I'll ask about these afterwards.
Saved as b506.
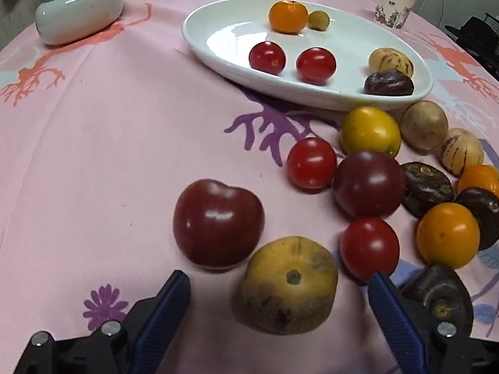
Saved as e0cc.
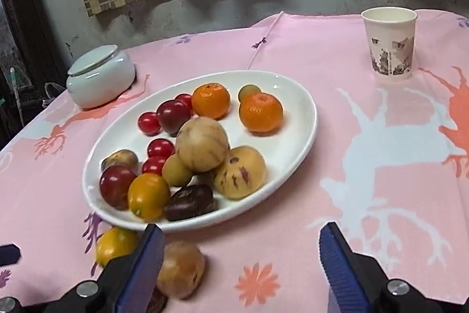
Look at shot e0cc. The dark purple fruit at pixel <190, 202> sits 8.8 inches from the camera.
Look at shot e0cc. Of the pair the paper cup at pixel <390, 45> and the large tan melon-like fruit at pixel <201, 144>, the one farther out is the paper cup.
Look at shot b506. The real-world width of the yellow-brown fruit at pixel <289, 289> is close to 1.4 inches.
